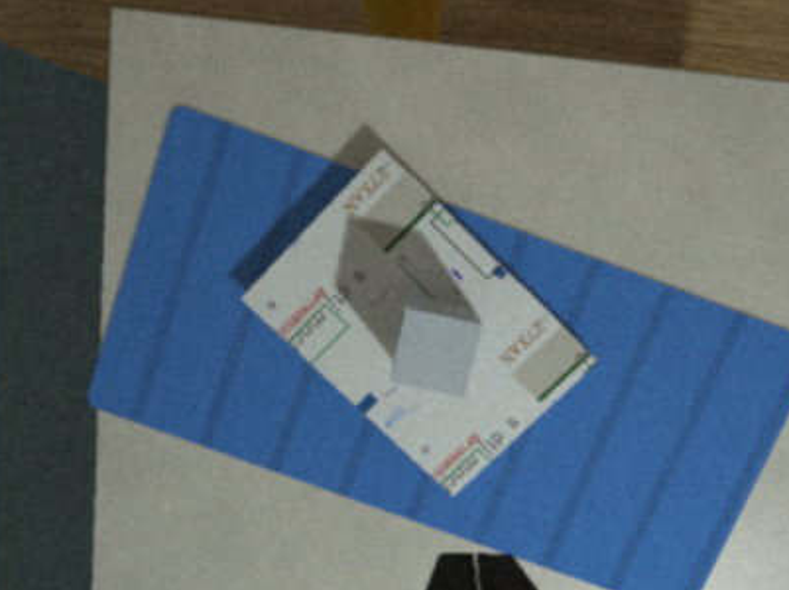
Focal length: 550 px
**Question:** Does the surface at (292, 168) appear on the left or right relative to the tool tip? Return JSON.
**Answer:** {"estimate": "left"}

**Question:** Along the approach axis, how far is the book ahead of the jaws, in inches? Return JSON.
**Answer:** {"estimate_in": 11.2}

**Question:** From the tips of the fingers, how far is it to the cube, in inches? Return JSON.
**Answer:** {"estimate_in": 9.2}

**Question:** Lateral shift needed to align the end effector with the book, in inches? Return JSON. Positive means left.
**Answer:** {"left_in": 2.4}

**Question:** Robot, is the surface at (585, 589) under 6.8 inches from your finger tips? Return JSON.
**Answer:** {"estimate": false}

